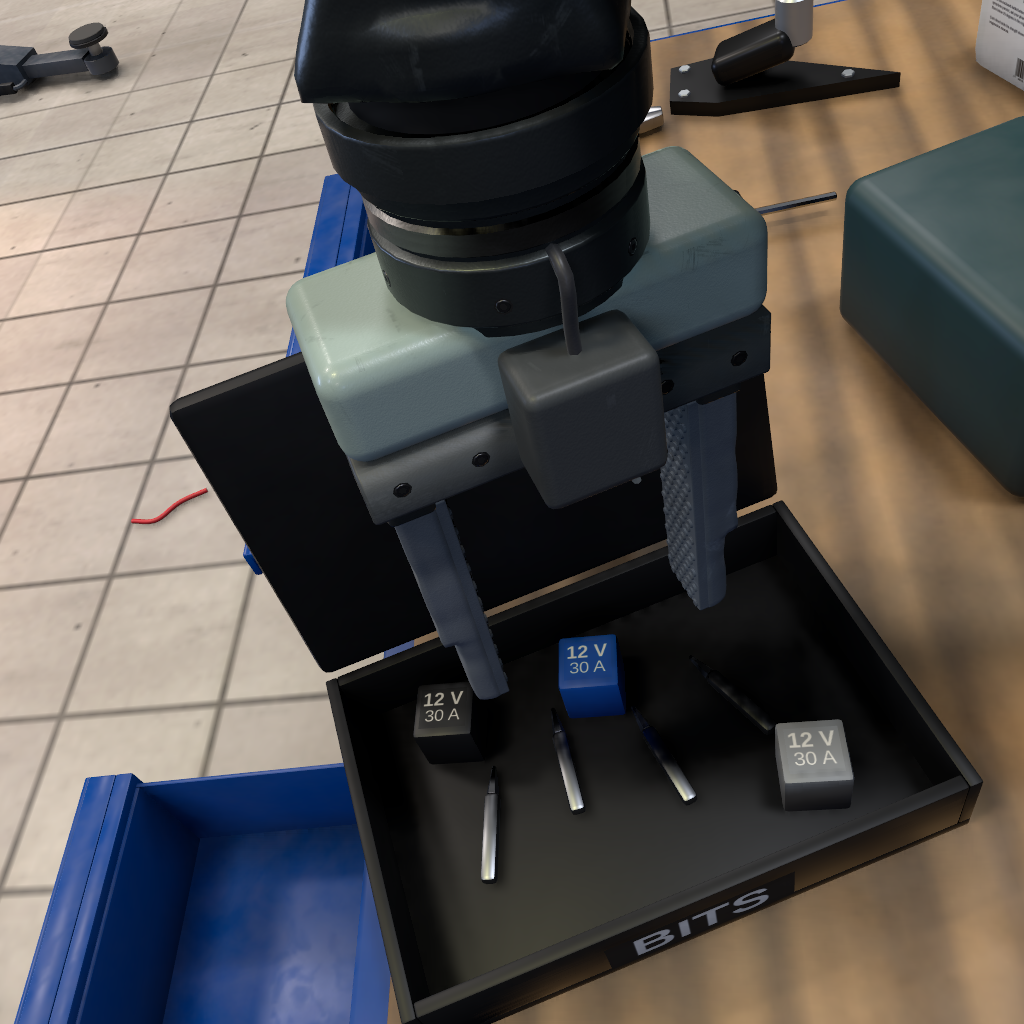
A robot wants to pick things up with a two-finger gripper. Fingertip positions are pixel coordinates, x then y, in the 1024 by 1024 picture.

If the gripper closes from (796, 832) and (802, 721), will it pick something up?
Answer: Yes

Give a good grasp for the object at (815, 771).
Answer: [[752, 778], [874, 772]]

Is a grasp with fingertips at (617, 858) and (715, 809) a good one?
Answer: No

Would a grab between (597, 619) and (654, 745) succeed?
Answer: No

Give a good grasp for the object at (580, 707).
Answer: [[547, 729], [654, 685]]

